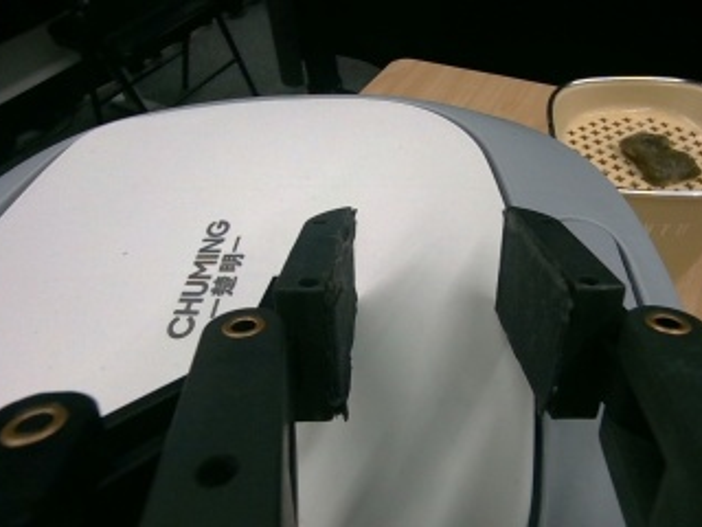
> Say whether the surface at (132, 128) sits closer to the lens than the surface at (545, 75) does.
yes
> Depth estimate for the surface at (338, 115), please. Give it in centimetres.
about 16.7 centimeters
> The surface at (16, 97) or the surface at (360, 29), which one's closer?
the surface at (360, 29)
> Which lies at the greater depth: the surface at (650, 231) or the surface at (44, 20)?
the surface at (44, 20)
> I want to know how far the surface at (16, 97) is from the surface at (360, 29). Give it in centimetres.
about 126.8 centimeters
